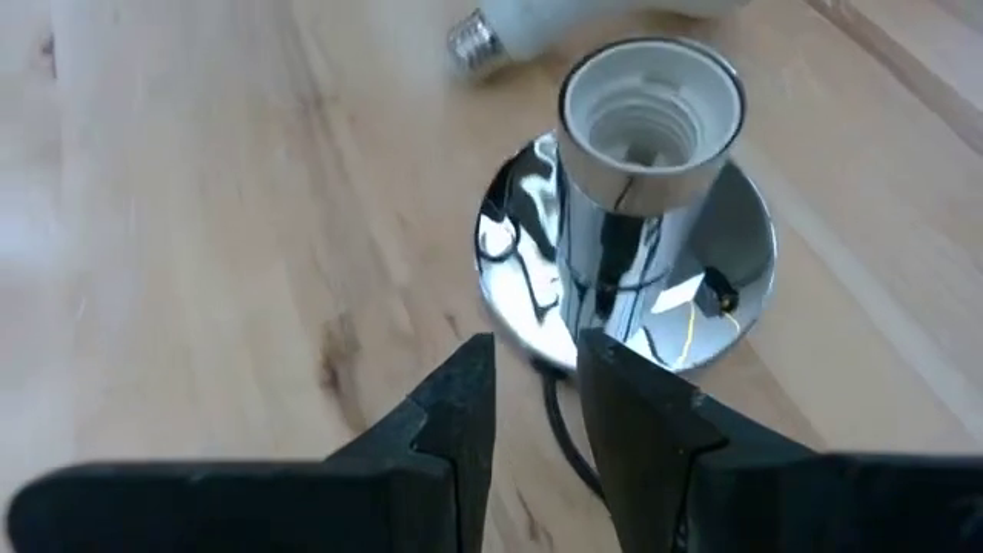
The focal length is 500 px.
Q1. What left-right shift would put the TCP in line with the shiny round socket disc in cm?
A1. 5.4 cm to the right

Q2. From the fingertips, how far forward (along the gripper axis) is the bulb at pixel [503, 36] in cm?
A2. 13.0 cm

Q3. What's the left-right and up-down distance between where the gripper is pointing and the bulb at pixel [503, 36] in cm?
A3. 0.5 cm to the left / 7.7 cm up

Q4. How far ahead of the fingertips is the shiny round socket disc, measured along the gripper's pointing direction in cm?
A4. 4.4 cm

